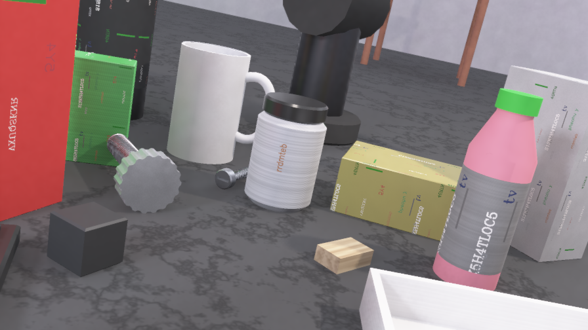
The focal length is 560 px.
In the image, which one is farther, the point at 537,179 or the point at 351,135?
the point at 351,135

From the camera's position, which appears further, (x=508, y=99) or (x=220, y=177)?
(x=220, y=177)

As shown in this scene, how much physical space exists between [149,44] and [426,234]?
1.324 ft

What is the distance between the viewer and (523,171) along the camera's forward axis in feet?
1.288

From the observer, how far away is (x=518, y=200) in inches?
15.76

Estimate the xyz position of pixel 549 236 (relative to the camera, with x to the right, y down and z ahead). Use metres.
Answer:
(0.226, 0.064, 0.496)

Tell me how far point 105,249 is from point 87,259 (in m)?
0.013

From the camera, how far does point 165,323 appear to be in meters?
0.303

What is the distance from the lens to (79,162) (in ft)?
1.687

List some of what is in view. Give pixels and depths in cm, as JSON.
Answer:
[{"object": "bottle", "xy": [490, 194], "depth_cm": 39.7}, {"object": "jar", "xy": [286, 152], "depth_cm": 47.4}, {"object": "mug", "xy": [210, 103], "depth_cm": 56.6}, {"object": "box", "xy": [395, 189], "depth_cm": 50.4}]

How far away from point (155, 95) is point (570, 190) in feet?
1.967

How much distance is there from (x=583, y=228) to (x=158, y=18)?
7.065 feet

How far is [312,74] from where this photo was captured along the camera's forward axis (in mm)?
770

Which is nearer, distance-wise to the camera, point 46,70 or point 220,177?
point 46,70

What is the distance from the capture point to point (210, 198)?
0.493m

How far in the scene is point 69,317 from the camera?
0.955 ft

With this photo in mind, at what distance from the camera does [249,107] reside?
92.2 centimetres

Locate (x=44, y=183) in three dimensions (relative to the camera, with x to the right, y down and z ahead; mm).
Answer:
(-179, 13, 402)
